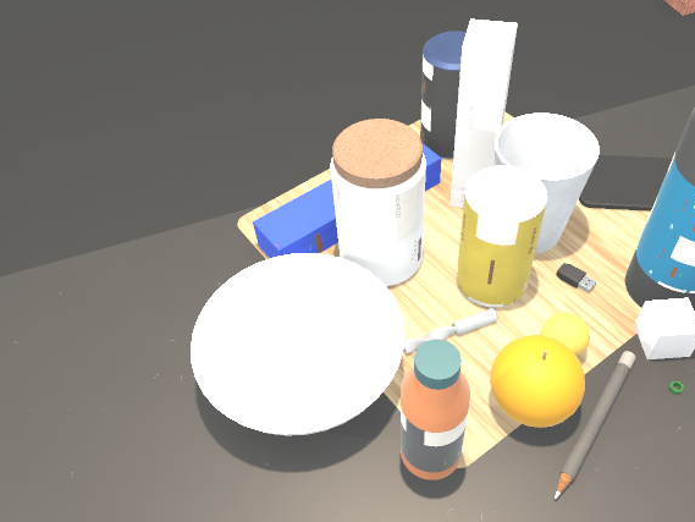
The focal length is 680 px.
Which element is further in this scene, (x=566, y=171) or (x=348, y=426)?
(x=566, y=171)

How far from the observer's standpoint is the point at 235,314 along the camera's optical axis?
60.4 centimetres

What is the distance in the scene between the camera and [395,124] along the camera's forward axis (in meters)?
0.579

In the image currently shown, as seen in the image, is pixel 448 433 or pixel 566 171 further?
pixel 566 171

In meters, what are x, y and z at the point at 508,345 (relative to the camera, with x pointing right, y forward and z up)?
(0.128, 0.538, -0.067)

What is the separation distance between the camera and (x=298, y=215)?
0.666 m

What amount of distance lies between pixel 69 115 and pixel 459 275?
5.539ft

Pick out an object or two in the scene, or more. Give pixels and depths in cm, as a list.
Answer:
- bottle [434,411]: 44.7 cm
- jar [380,197]: 55.2 cm
- cup [550,157]: 65.2 cm
- block [668,328]: 55.9 cm

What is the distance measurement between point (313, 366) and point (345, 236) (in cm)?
11.9

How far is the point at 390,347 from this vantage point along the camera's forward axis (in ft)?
1.856

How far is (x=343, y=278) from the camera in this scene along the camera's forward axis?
610mm

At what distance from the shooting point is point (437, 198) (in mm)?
721

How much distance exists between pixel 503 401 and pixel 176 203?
1.334 meters

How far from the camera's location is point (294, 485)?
530 mm

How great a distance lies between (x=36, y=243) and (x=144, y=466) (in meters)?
1.271

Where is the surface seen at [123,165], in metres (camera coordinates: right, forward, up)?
(-0.600, 1.816, 0.255)

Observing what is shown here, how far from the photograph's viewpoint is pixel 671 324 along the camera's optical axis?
0.561 m
